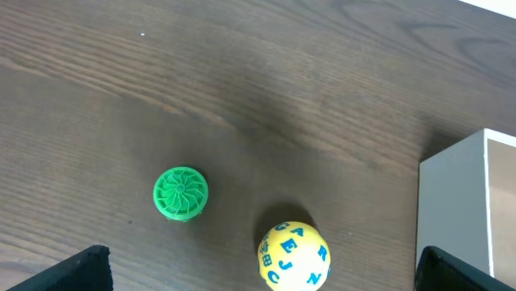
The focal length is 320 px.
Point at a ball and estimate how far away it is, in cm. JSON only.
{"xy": [292, 252], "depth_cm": 26.6}
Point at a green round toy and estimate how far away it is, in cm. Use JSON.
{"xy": [181, 188], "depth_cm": 30.8}
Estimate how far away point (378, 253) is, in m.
0.345
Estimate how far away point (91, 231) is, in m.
0.304
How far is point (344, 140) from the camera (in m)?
0.391
